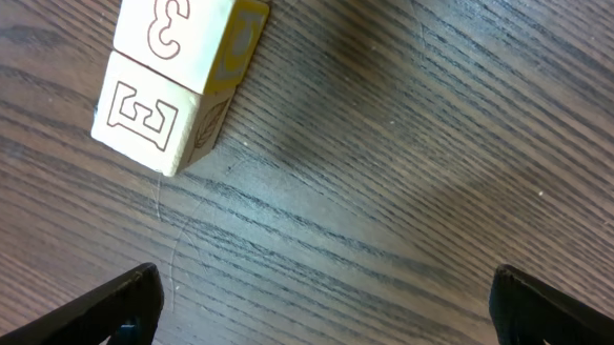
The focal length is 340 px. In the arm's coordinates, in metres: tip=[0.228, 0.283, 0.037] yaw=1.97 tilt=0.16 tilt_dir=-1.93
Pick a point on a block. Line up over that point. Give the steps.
Block: pixel (157, 122)
Where the gripper would land: (337, 210)
Gap right in the picture: about -0.053 m
Gap up in the picture: about 0.041 m
Picture right, in the arm's axes = (cos(yaw), sin(yaw)) = (cos(1.97), sin(1.97)) = (-0.389, 0.921)
Picture up, in the arm's axes = (-sin(yaw), cos(yaw)) = (-0.921, -0.389)
Move = gap right * picture right + gap up * picture up = -0.053 * (-0.389, 0.921) + 0.041 * (-0.921, -0.389) = (-0.017, -0.065) m
Goal = tip + move = (0.228, 0.283) + (-0.017, -0.065) = (0.211, 0.218) m
Distance to move = sqrt((-0.017)^2 + (-0.065)^2) = 0.067 m
Lined up before the move (within 0.02 m)? 0.067 >= 0.02, so no
